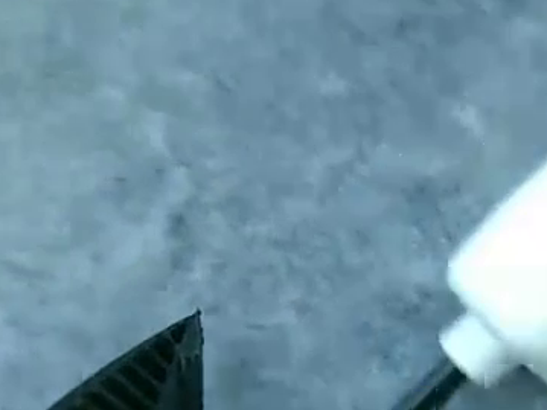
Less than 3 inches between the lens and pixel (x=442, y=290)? no
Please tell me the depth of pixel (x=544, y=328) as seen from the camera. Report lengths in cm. It's 9.7 centimetres away.
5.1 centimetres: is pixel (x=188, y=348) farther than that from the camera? yes
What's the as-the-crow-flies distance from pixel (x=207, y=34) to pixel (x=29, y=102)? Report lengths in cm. Straight line: 3.4 centimetres.
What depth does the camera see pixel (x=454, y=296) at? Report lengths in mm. I'd say 117 millimetres.
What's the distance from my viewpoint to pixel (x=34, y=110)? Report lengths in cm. Pixel (x=34, y=110) sits about 11.9 centimetres away.
